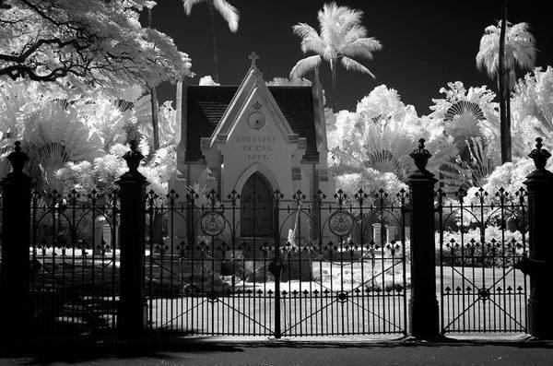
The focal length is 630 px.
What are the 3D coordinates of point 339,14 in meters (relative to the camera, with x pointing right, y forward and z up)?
(5.41, 54.03, 14.46)

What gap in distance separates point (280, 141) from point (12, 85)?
2662 cm

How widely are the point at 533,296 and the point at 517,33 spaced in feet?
125

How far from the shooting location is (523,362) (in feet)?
27.2

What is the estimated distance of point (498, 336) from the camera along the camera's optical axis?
32.9ft

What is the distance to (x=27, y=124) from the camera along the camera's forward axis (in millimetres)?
39781

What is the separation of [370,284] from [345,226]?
21.0 feet

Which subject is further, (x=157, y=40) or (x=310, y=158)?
(x=310, y=158)

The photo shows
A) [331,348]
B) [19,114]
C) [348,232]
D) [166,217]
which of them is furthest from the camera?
[19,114]

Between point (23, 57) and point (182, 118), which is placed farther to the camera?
point (182, 118)

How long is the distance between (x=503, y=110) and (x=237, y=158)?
1637cm

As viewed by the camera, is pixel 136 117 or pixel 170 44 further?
pixel 136 117

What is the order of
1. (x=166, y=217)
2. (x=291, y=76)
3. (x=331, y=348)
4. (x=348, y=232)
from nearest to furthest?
(x=331, y=348) < (x=348, y=232) < (x=166, y=217) < (x=291, y=76)

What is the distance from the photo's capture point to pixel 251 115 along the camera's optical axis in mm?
27875

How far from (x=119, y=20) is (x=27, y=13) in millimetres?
2848

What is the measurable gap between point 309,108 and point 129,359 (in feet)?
78.9

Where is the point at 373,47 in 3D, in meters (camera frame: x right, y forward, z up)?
(8.23, 53.38, 11.47)

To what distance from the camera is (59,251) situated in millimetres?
28891

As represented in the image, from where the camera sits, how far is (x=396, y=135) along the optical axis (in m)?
47.1

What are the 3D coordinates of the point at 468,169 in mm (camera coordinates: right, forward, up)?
(15664, 51375, 1127)

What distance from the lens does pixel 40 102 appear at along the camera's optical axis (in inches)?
1666

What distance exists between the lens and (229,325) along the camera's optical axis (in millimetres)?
10805

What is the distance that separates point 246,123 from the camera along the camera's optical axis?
27.9 metres
